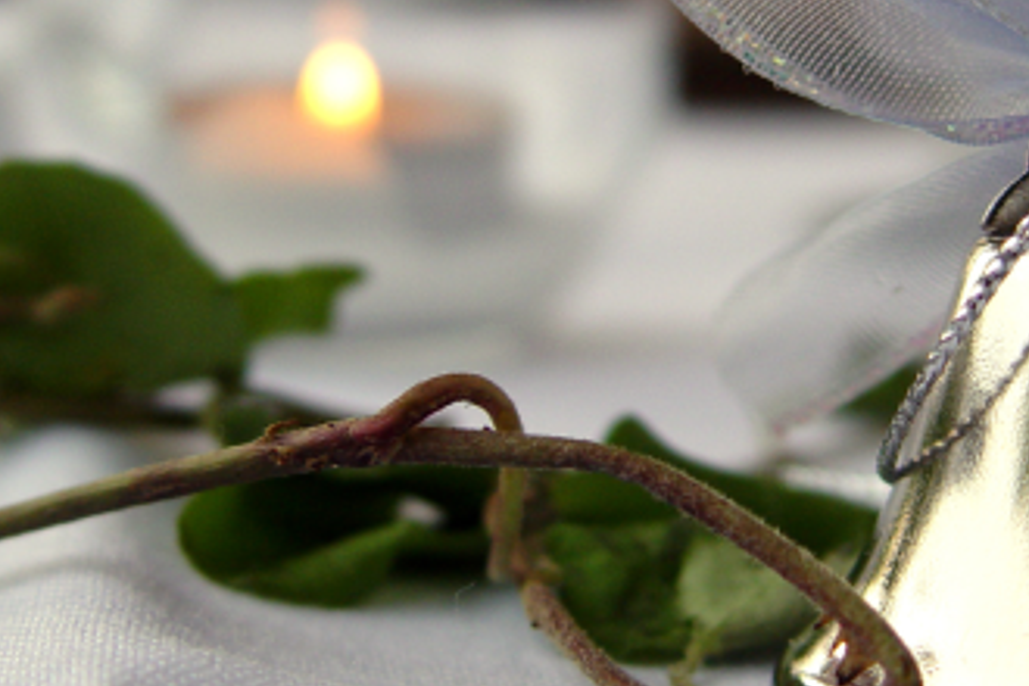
Input: how long is the lit candle at [357, 138]
Round it.
Output: 4 centimeters
Input: Identify whichever of the lit candle at [357, 138] and the ribbon tail at [859, 294] lies farther from the camera.
Output: the lit candle
